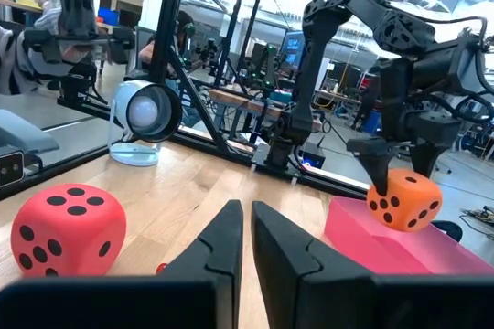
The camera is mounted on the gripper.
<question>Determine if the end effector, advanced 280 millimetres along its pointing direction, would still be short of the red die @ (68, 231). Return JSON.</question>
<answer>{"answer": false}</answer>
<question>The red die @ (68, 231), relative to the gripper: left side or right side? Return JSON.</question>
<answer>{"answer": "left"}</answer>
